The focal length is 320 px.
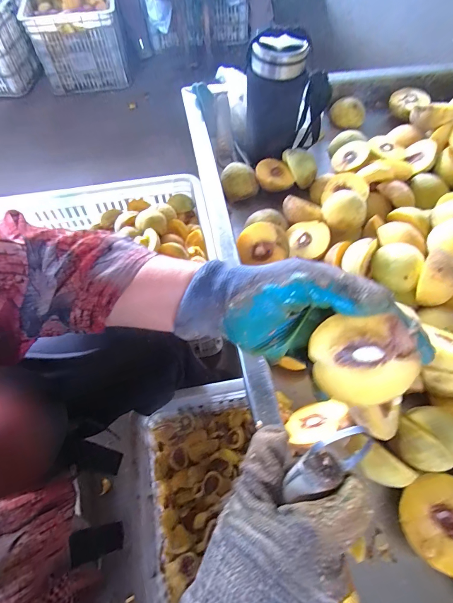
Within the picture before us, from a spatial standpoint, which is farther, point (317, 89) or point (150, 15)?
point (150, 15)

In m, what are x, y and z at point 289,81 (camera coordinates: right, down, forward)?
(0.088, -0.308, 0.452)

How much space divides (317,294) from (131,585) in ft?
1.508

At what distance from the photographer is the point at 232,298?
0.753 ft

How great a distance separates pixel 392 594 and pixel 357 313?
0.324 meters

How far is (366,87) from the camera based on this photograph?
65.7cm

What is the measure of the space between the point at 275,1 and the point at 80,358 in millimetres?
2247

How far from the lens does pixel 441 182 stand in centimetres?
50.8

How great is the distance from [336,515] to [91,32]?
5.566ft

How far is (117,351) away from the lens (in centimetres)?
35.0

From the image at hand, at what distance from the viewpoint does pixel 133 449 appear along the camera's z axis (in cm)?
45.5

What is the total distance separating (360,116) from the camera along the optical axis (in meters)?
0.629

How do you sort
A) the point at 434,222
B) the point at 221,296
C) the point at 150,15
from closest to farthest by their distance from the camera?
1. the point at 221,296
2. the point at 434,222
3. the point at 150,15

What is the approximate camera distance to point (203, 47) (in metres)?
1.697

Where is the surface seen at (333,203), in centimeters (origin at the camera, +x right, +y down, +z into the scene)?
(14.9, -13.7, 44.9)

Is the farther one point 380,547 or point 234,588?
point 380,547

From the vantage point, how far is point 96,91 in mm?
1438

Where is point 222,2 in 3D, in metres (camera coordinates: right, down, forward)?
(-0.016, -1.331, 1.435)

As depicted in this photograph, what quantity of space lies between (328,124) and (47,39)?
1.274 m

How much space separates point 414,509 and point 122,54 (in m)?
1.754

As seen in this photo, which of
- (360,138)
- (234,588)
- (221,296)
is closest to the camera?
(234,588)

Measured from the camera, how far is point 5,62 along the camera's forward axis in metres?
1.298

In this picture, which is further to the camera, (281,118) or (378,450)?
(281,118)
